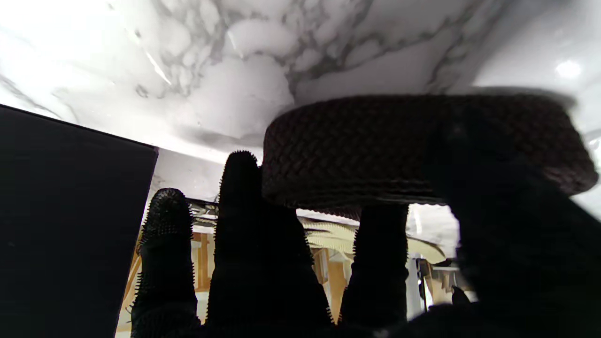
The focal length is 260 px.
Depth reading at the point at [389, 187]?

84 mm

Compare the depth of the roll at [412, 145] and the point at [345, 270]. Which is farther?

The point at [345, 270]

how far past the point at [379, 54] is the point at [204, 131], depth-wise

50 mm

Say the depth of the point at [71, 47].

84 mm

